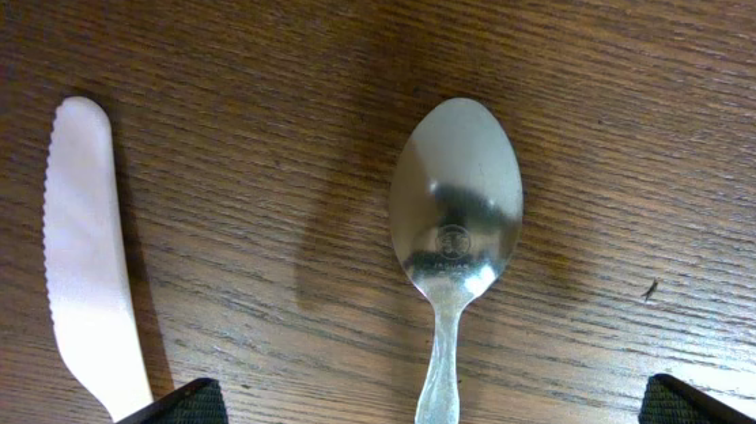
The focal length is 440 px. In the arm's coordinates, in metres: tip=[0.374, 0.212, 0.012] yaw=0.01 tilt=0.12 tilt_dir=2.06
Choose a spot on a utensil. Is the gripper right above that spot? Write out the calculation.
Utensil: at (86, 268)
Where the gripper would land: (434, 378)
Offset right in the image ~ -0.087 m
Offset up in the image ~ 0.021 m
Image right, in the arm's axes = (cos(yaw), sin(yaw)) = (cos(0.01), sin(0.01)) = (1.000, 0.010)
Image up, in the arm's axes = (-sin(yaw), cos(yaw)) = (-0.010, 1.000)
Move = offset right * image right + offset up * image up = -0.087 * (1.000, 0.010) + 0.021 * (-0.010, 1.000) = (-0.087, 0.020) m
New position = tip + move = (0.374, 0.212) + (-0.087, 0.020) = (0.287, 0.232) m
Distance to move = sqrt((-0.087)**2 + 0.020**2) = 0.089 m
Lined up (within 0.02 m)? 0.089 >= 0.02, so no
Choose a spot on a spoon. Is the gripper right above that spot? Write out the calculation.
Spoon: at (457, 186)
Where the gripper would land: (434, 378)
Offset right in the image ~ 0.004 m
Offset up in the image ~ 0.044 m
Image right, in the arm's axes = (cos(yaw), sin(yaw)) = (cos(0.01), sin(0.01)) = (1.000, 0.010)
Image up, in the arm's axes = (-sin(yaw), cos(yaw)) = (-0.010, 1.000)
Move = offset right * image right + offset up * image up = 0.004 * (1.000, 0.010) + 0.044 * (-0.010, 1.000) = (0.004, 0.044) m
New position = tip + move = (0.374, 0.212) + (0.004, 0.044) = (0.378, 0.256) m
Distance to move = sqrt(0.004**2 + 0.044**2) = 0.044 m
Lined up (within 0.02 m)? 0.044 >= 0.02, so no
